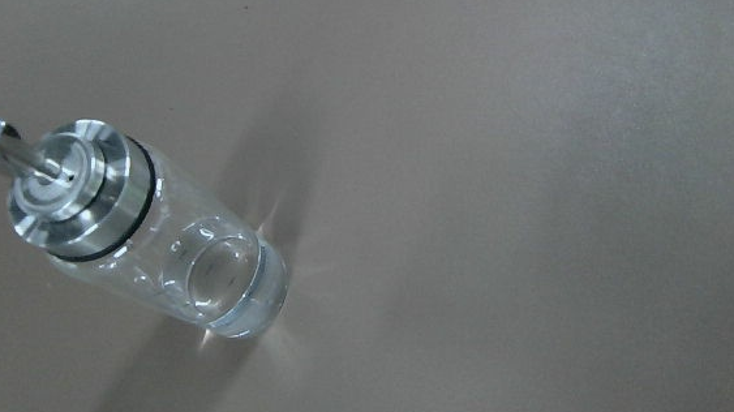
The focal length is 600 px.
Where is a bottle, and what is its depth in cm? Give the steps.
Position in the image: (117, 218)
Opposite edges: (79, 278), (146, 144)
Size in the image = √((146 − 79)² + (278 − 144)²) = 150 px
Physical size ≈ 5.8 cm
Depth = focal length × physical size / size in the image = 600 × 5.8 / 150 = 23.2 cm
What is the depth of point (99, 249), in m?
0.22
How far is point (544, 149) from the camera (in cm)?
36.4
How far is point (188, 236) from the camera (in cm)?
25.6
